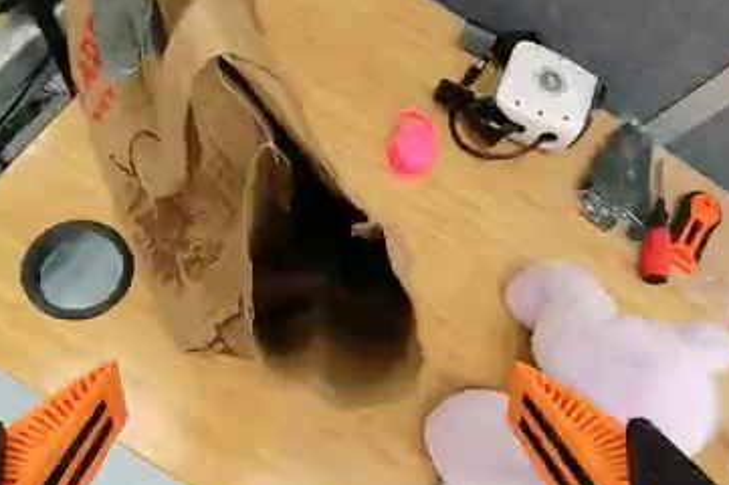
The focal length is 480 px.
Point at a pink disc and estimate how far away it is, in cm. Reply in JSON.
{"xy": [414, 142], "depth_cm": 50.0}
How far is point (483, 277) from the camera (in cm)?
50.4
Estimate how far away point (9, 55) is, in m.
0.687
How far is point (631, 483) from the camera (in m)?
0.116
